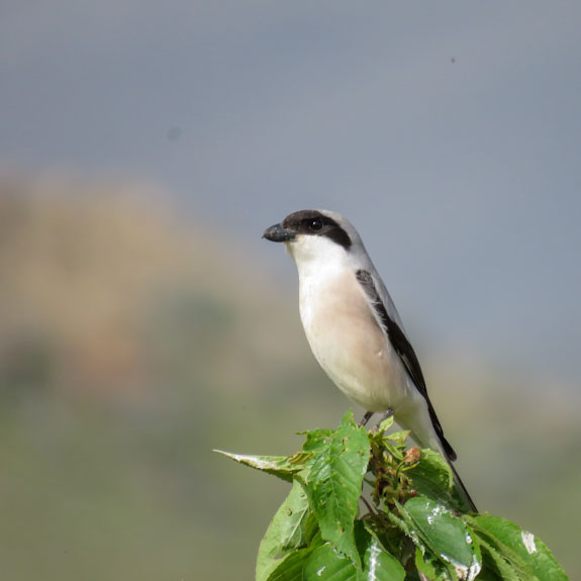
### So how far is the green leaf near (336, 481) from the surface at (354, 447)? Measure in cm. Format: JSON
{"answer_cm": 2.1}

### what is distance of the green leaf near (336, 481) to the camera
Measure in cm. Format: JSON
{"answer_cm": 64.1}

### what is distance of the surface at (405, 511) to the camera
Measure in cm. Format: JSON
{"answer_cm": 65.4}

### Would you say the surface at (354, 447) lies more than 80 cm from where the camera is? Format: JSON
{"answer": false}

